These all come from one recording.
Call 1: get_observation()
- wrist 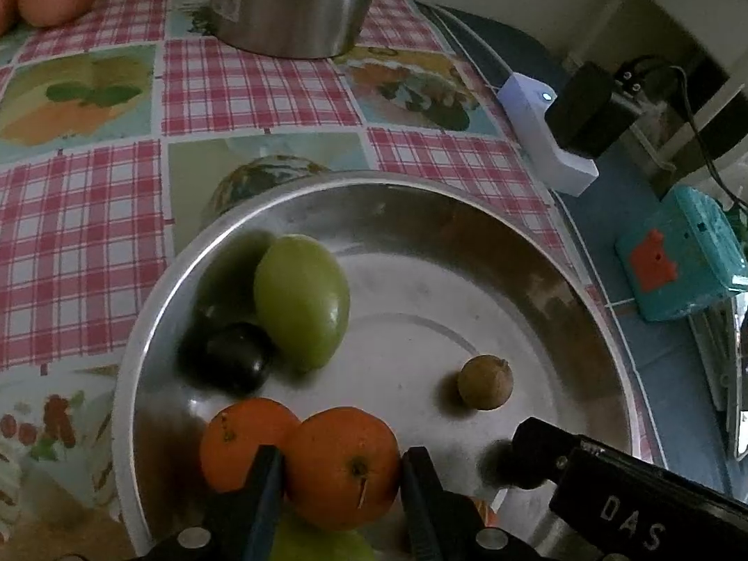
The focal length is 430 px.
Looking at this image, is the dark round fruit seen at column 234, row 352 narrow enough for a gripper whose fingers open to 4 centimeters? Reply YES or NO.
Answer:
YES
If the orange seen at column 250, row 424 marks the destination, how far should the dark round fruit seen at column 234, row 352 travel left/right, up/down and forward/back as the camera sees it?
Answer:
right by 1.0 centimeters, down by 2.3 centimeters, back by 2.0 centimeters
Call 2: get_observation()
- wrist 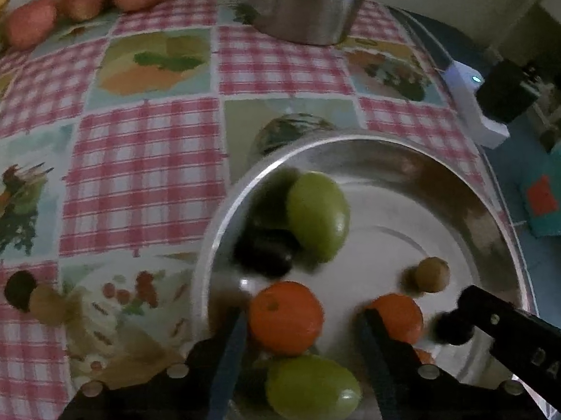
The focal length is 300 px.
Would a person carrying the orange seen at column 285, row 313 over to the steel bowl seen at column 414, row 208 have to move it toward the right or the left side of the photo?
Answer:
right
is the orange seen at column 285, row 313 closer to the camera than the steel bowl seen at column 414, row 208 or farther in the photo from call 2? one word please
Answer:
closer
